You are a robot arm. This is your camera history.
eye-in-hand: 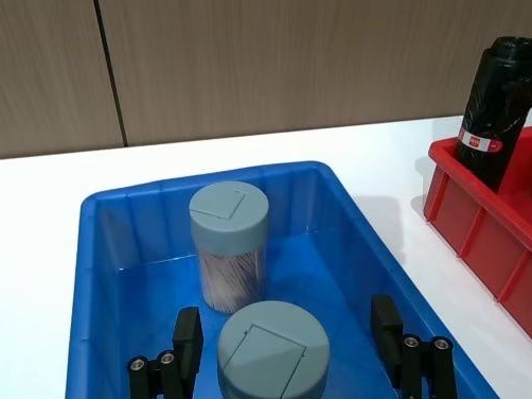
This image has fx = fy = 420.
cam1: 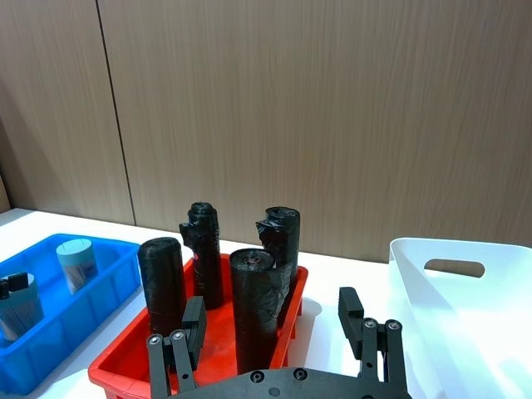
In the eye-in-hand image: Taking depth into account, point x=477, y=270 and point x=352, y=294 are 12 cm apart.
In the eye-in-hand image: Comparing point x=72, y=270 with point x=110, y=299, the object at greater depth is point x=72, y=270.
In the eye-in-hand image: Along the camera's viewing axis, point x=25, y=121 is 42 cm out.
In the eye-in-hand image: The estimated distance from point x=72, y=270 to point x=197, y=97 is 22 cm.
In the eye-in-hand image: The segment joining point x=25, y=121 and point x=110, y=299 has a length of 26 cm.
